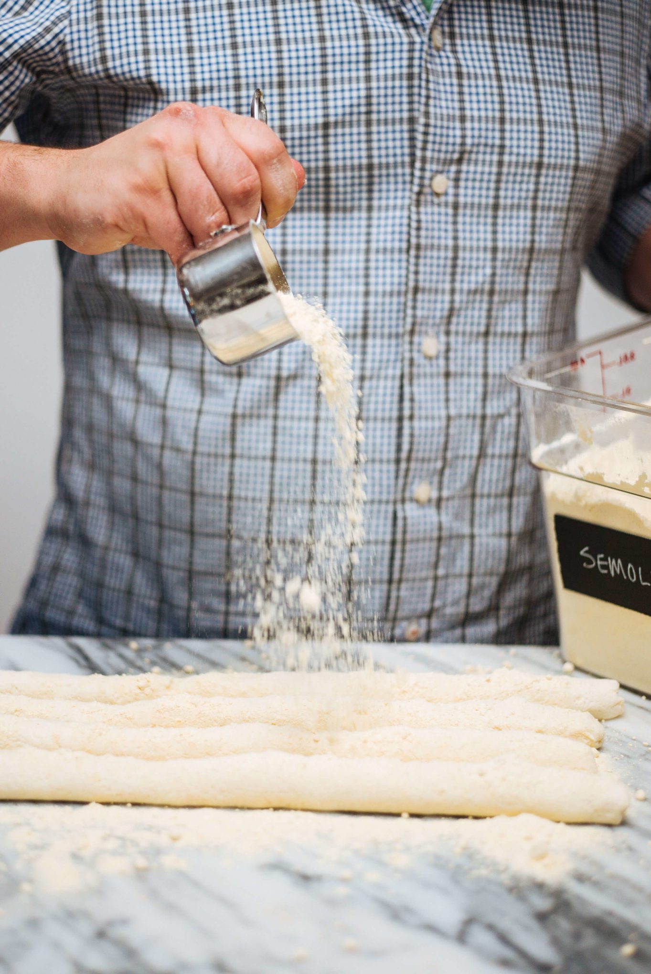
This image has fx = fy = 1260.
Q1. Is the stainless steel measuring cup at (x=237, y=287) more than 12 centimetres in width? Return a boolean.
A1. false

Q2. Next: overall length of the stainless steel measuring cup at (x=237, y=287). Tell me briefly.
A2. Somewhere around 14.0 centimetres.

Q3. Tell me the distance from the camera to the measuring cup handle. Tell me briefly.
A3. About 69.1 centimetres.

